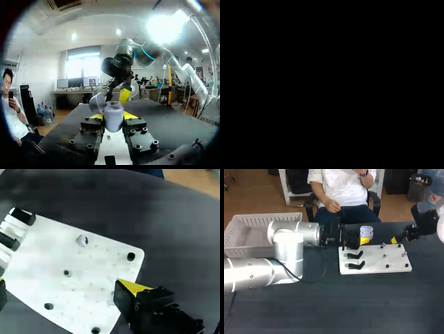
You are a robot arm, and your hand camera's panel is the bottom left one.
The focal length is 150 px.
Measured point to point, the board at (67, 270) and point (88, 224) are 3.8 inches apart.
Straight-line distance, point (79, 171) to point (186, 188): 10.5 inches.
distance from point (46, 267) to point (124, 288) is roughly 6.7 inches
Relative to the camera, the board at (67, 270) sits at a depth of 8.6 inches.
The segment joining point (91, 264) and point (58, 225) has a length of 3.8 inches.
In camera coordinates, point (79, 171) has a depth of 12.8 inches.
